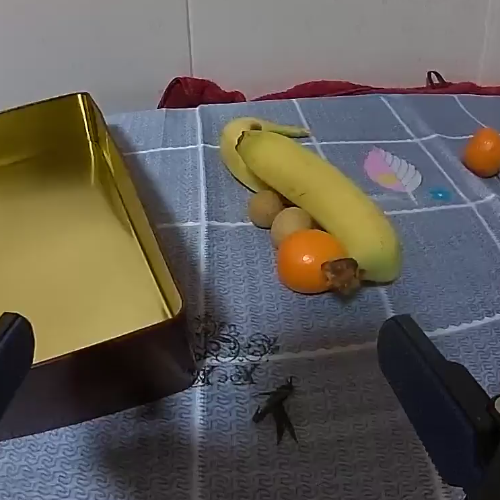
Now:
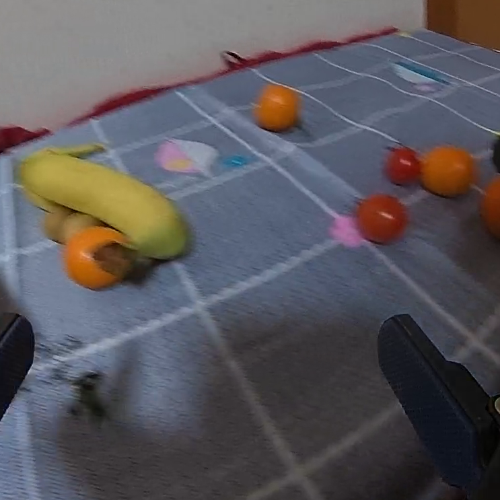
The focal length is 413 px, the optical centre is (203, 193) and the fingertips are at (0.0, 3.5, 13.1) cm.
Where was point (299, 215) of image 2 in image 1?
[493, 272]
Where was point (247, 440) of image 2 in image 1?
[416, 488]
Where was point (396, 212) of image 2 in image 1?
out of view
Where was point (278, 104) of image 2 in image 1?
[488, 148]
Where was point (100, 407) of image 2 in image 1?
[286, 421]
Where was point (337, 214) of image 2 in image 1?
out of view
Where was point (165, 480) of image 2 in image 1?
out of view
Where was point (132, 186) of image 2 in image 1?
[355, 195]
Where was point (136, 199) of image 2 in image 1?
[359, 211]
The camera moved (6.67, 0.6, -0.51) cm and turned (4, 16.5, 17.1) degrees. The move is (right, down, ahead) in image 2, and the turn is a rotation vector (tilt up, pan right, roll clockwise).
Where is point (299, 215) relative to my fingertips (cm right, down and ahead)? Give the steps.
In image 1: (493, 272)
Lens distortion: too large to triangulate
Depth ≈ 26.2 cm
Right of the camera = (x - centre x) × depth / focal length = (299 - 203) × 26.2 / 413 = 6.1 cm
Down from the camera = (y - centre y) × depth / focal length = (215 - 193) × 26.2 / 413 = 1.4 cm
From the fingertips = (right, down, depth) - fingertips = (6.1, 1.4, 26.2) - (0.0, 3.5, 13.1) = (6.1, -2.1, 13.1) cm
Between the fingers? no
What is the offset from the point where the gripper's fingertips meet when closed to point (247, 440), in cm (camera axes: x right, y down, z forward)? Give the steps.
In image 1: (416, 488)
Lens distortion: too large to triangulate
Depth ≈ 14.4 cm
Right of the camera ≈ 1.8 cm
Down from the camera ≈ 9.9 cm
From the fingertips = (right, down, depth) - fingertips = (1.8, 9.9, 14.4) - (0.0, 3.5, 13.1) = (1.8, 6.4, 1.3) cm
Between the fingers? no
